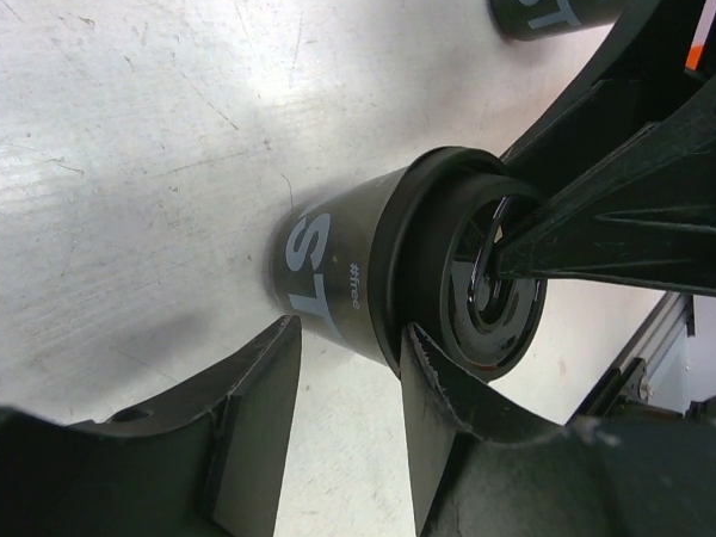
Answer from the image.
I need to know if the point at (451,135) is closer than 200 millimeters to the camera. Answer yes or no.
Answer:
No.
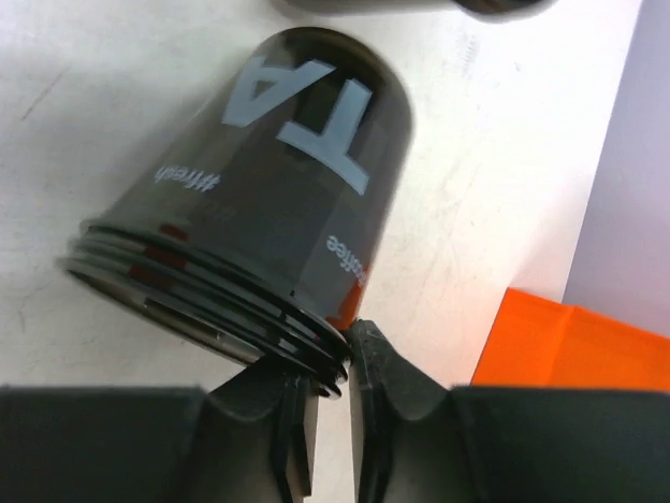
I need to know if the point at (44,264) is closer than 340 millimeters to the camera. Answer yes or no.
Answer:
Yes.
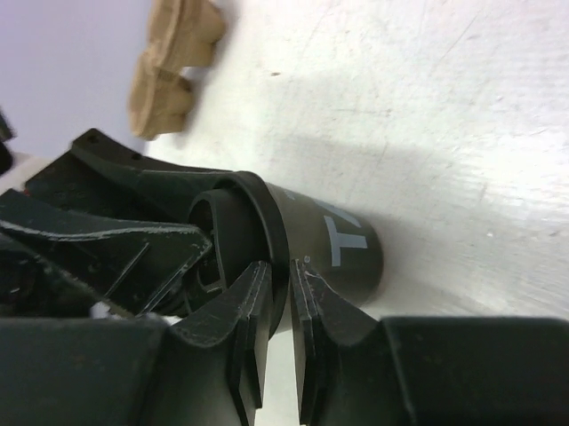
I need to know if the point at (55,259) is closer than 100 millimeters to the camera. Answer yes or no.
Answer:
No.
